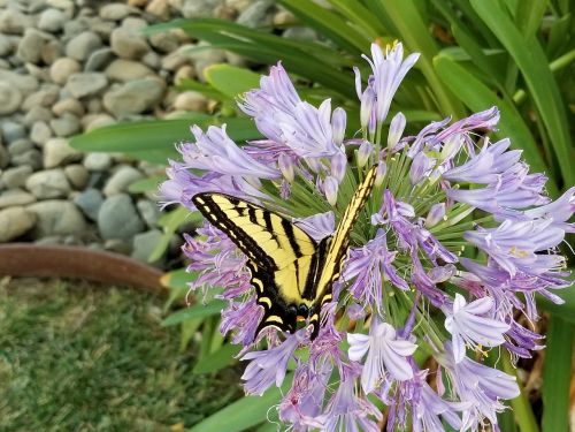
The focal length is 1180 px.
Q: width check, the butterfly at pixel (284, 256) vs 60 millimetres: is it wider
Return a boolean.
A: True
Q: Teleop here, how wide is the gray stone at pixel (133, 97) so I can set the jaws? Tell me briefly.
A: About 41 millimetres, judging by the image.
Q: Width across the unopened flower bud at pixel (367, 107), please. Tell me briefly.
A: Around 6 millimetres across.
Q: How long is the purple flower at pixel (520, 245) please? Tell me briefly.
A: It's 48 millimetres long.
Q: Estimate the physical length of the gray stone at pixel (133, 97) from the picture. Tell me briefly.
A: I'd guess 78 millimetres.
